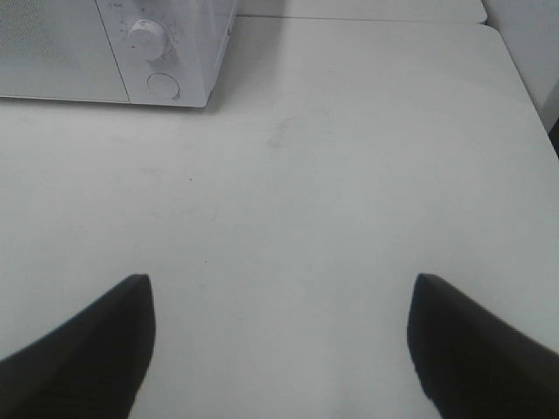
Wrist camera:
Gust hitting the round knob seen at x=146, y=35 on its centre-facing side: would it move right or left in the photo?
left

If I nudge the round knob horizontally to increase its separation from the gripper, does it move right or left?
left

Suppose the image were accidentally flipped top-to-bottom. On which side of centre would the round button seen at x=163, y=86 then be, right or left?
left

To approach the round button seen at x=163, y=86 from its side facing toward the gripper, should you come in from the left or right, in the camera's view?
right

